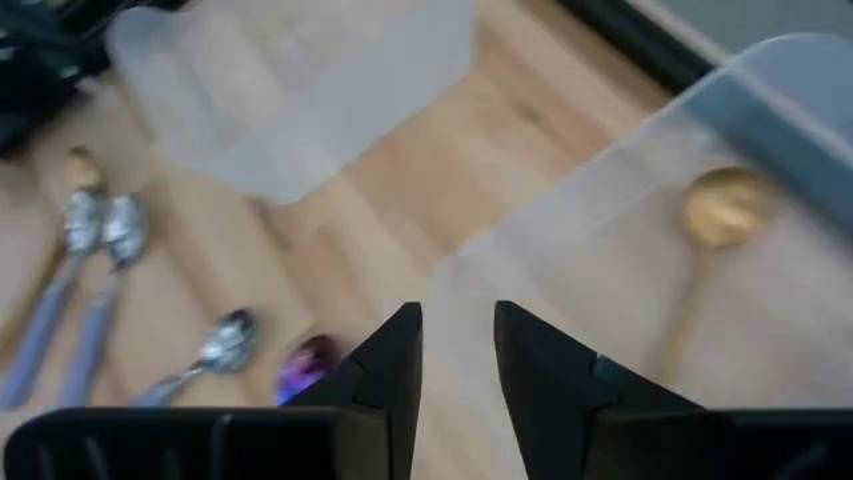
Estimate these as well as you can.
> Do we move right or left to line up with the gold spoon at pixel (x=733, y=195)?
Right
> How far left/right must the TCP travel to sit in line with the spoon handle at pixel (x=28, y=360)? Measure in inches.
11.4 inches to the left
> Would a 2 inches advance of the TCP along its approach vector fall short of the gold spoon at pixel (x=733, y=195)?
Yes
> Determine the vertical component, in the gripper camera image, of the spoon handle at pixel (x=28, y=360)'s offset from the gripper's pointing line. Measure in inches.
5.1 inches down
